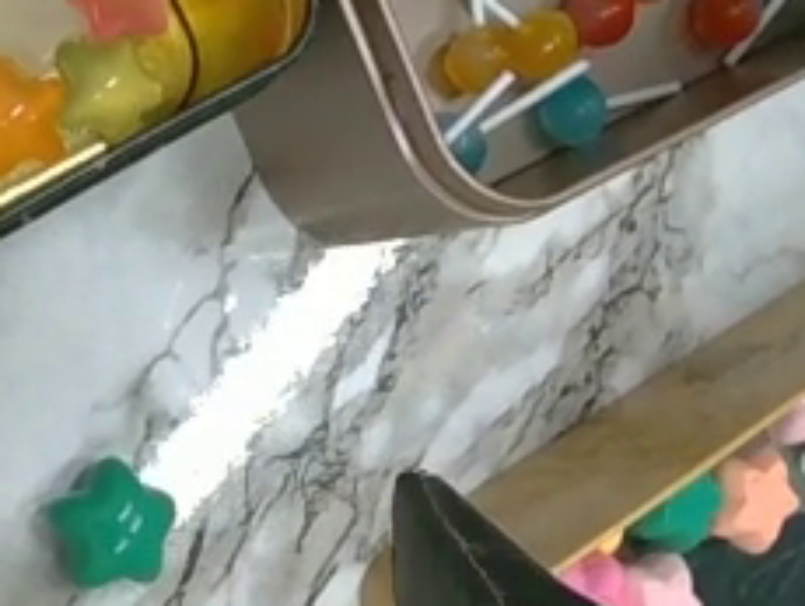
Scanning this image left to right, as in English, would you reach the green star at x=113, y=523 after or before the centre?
before

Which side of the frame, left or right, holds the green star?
left

